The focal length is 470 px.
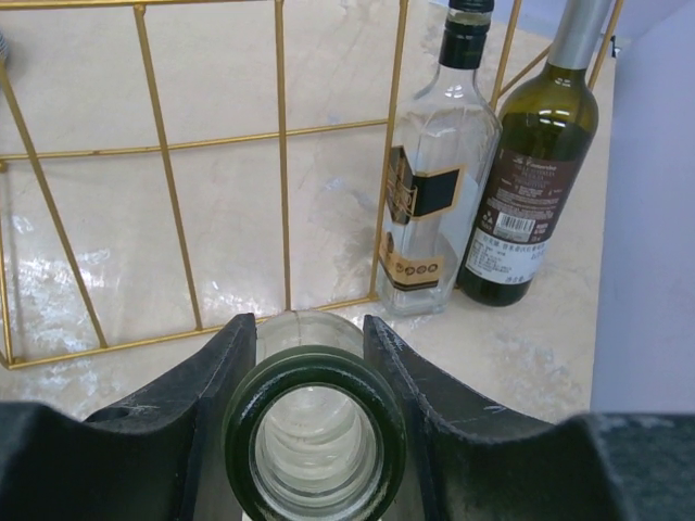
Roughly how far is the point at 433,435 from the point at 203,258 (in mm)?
418

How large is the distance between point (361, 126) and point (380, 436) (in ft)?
1.499

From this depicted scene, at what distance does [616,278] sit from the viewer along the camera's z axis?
564 mm

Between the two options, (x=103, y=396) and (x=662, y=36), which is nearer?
(x=103, y=396)

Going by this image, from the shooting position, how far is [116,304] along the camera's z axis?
16.94 inches

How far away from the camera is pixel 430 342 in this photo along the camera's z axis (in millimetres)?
498

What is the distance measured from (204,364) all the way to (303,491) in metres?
0.032

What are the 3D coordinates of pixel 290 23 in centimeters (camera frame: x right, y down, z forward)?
(-6.4, -26.1, 51.6)

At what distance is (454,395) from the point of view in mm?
84

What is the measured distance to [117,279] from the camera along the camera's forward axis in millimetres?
434

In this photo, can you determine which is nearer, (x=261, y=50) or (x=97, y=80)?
(x=97, y=80)

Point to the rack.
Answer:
(164, 149)

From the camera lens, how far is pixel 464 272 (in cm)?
47.0

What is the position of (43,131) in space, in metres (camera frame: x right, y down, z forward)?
(-0.295, -0.125, 0.437)

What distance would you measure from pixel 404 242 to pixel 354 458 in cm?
31.2

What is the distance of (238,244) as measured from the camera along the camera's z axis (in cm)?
46.6

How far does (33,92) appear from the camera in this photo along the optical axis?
0.440 metres

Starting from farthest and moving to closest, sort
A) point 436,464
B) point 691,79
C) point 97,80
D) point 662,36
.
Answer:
point 662,36, point 691,79, point 97,80, point 436,464
